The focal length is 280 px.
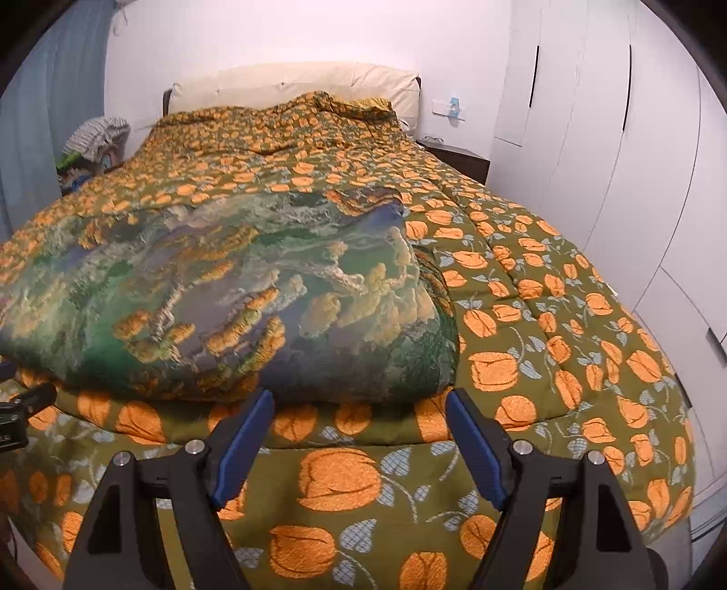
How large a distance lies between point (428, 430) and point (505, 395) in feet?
0.239

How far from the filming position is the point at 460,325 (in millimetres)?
251

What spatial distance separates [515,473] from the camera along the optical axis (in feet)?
0.202

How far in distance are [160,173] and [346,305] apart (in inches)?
41.40

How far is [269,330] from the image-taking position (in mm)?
150

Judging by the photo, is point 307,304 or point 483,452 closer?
point 483,452

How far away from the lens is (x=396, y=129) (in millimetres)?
1284

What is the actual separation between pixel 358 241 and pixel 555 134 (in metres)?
1.613

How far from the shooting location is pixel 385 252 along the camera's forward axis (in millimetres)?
197

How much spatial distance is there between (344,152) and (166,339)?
97.1 cm

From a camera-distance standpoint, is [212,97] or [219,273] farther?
[212,97]

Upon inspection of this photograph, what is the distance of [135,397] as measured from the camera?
14.5 cm

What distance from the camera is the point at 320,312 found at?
15.8 cm

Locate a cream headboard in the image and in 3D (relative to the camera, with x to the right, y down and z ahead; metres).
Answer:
(296, 82), at (-0.363, -1.361, 1.193)

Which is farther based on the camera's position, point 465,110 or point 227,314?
point 465,110

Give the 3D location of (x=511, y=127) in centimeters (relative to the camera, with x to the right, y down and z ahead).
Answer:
(104.8, -126.7, 137.3)

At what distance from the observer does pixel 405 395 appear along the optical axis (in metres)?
0.163

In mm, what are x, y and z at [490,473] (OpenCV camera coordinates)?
(39, 47, 65)
